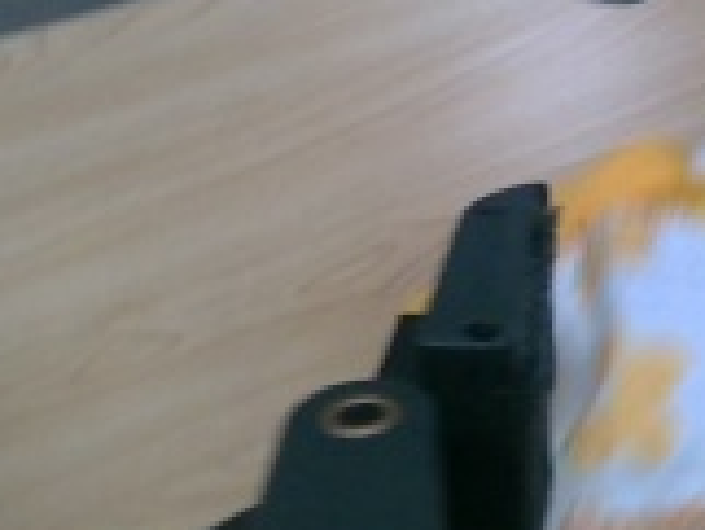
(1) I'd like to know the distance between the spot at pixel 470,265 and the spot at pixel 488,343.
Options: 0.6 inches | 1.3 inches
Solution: 0.6 inches
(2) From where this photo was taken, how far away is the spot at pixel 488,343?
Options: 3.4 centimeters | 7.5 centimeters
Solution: 7.5 centimeters
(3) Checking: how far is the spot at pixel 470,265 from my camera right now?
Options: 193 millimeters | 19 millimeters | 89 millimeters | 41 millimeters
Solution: 89 millimeters
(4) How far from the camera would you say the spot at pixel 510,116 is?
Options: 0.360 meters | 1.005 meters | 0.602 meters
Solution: 0.360 meters
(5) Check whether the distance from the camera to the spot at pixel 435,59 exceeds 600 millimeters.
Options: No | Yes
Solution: No
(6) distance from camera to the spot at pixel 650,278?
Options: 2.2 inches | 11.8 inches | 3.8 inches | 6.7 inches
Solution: 11.8 inches
